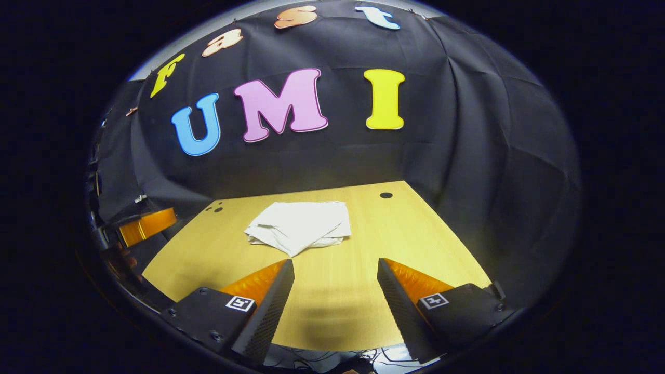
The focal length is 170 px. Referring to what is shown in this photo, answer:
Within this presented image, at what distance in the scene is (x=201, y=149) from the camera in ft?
2.00

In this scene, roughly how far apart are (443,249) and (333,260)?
31.5cm

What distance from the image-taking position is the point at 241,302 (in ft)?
0.20

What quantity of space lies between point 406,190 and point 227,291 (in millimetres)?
772

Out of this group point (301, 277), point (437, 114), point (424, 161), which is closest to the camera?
point (301, 277)

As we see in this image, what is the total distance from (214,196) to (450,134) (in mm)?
1303

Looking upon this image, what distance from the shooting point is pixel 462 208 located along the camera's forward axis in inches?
24.19

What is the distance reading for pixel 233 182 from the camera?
0.76 meters

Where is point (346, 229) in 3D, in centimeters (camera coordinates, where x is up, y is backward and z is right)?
(-13.4, -49.3, 4.1)

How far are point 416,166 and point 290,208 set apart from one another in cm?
63.9

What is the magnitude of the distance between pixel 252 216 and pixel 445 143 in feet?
3.15

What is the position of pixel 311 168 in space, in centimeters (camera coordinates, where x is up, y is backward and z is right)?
(11.8, -75.2, -9.8)

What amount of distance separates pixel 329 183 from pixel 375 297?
2.027ft

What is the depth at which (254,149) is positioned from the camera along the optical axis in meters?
0.66

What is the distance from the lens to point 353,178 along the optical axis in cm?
80.0

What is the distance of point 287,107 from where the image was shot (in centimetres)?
55.8

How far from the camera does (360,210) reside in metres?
0.63

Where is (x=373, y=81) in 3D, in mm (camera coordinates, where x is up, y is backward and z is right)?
(492, -504, 160)

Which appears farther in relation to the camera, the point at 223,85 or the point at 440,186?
the point at 440,186

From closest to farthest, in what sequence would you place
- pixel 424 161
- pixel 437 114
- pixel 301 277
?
pixel 301 277, pixel 437 114, pixel 424 161

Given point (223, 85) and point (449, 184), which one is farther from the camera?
point (449, 184)

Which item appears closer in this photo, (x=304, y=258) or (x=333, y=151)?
(x=304, y=258)

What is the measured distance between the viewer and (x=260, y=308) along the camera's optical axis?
6.4cm
